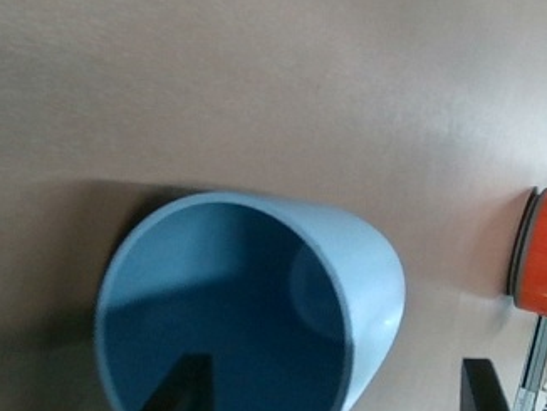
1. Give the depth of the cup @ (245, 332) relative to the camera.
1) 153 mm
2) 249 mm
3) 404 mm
2
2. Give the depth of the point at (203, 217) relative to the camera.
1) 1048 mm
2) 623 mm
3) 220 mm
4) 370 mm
3
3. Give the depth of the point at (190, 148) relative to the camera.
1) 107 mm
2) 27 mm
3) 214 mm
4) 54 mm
3
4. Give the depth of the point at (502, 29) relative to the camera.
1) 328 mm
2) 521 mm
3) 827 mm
2
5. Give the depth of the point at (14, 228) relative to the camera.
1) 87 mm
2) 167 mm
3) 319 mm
2
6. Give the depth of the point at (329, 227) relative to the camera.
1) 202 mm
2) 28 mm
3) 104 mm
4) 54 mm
1
